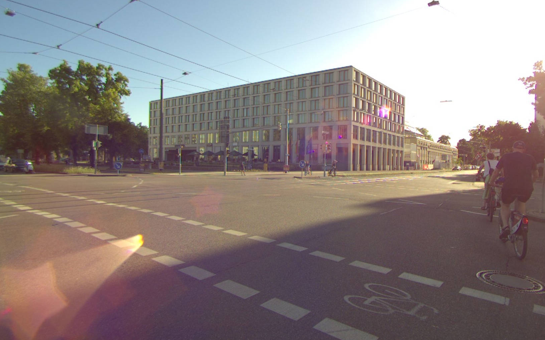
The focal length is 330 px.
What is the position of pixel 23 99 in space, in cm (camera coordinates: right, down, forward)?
(-5012, -1359, 6761)

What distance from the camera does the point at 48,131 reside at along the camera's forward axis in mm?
64190

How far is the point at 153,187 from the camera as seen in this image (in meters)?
15.4

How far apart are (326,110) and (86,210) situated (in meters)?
72.3

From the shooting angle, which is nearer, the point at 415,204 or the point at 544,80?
the point at 415,204

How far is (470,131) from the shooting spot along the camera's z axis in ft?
183

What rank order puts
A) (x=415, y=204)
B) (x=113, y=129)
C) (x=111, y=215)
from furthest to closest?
(x=113, y=129) > (x=415, y=204) > (x=111, y=215)

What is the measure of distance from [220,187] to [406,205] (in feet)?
29.7

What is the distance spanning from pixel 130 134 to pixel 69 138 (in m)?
15.7

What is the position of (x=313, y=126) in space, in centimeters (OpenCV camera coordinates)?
(1012, -1007, 7932)

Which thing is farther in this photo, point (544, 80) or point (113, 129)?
point (113, 129)

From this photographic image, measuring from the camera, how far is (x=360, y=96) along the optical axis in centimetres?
7737

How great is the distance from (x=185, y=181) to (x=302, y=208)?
11392mm

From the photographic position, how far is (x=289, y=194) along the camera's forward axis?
12.5 meters

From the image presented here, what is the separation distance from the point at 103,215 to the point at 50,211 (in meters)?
1.53

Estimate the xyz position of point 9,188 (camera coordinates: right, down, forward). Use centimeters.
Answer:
(-1060, 73, 1367)

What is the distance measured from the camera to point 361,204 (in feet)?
34.1

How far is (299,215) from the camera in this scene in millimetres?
8087

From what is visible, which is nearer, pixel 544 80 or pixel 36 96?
pixel 544 80

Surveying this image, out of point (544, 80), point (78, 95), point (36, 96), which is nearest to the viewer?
point (544, 80)

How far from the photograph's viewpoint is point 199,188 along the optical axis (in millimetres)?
15453

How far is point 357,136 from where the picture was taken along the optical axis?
76.5 m

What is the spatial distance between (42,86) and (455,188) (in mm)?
73191
